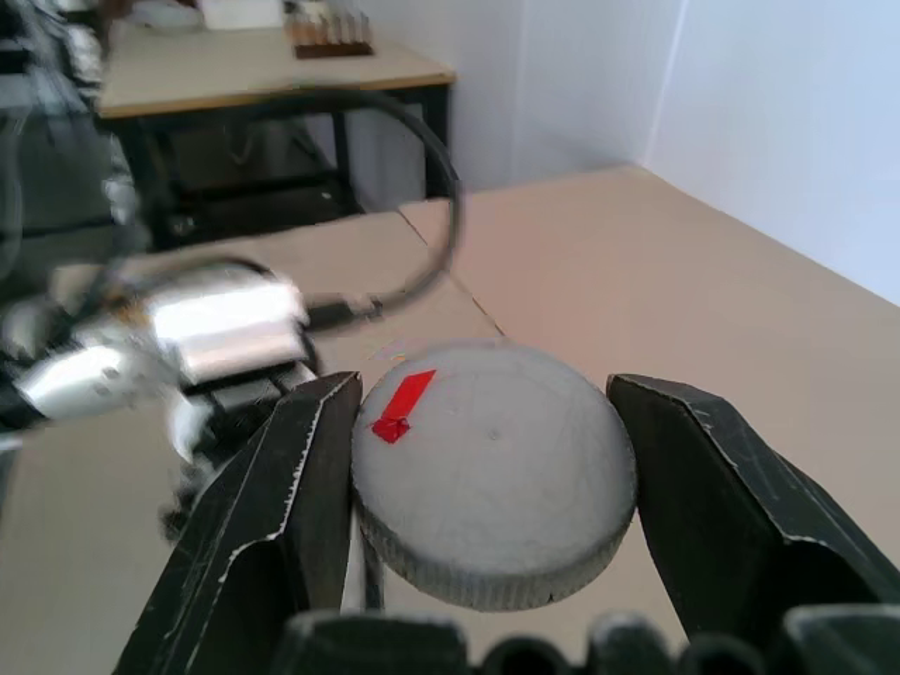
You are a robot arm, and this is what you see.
Prompt: width check, the round grey lid near (495,492) vs 3 inches: is it wider
Response: No.

Prompt: I want to know how far the round grey lid near (495,492) is from the camera.
Response: 3.2 inches, roughly.

